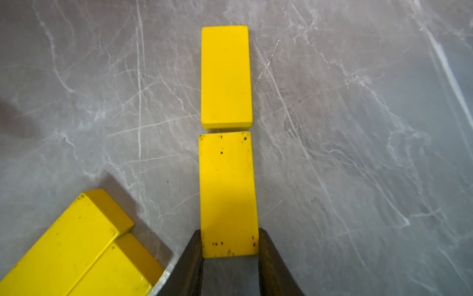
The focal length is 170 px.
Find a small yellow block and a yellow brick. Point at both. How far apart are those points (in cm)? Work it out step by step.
Small yellow block: at (125, 272), depth ≈ 8.4 cm
Yellow brick: at (94, 221), depth ≈ 8.8 cm
Offset across the image ≈ 3.0 cm
Depth offset = 8.8 − 8.4 = 0.4 cm
Distance = √(offset across the image² + depth offset²) = √(3.0² + 0.4²) = 3.0 cm
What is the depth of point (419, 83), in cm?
11.8
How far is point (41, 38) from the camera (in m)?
0.127
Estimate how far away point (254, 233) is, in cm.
8.7
